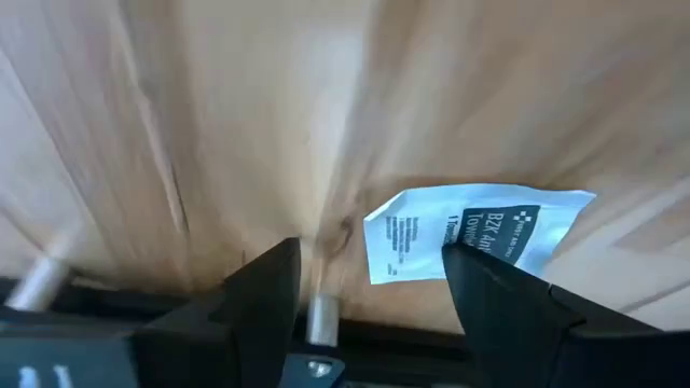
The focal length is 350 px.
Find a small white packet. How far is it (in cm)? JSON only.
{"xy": [511, 220], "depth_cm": 9.6}
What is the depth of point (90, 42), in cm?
6.3
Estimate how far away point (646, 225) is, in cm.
9.7
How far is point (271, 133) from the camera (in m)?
0.077
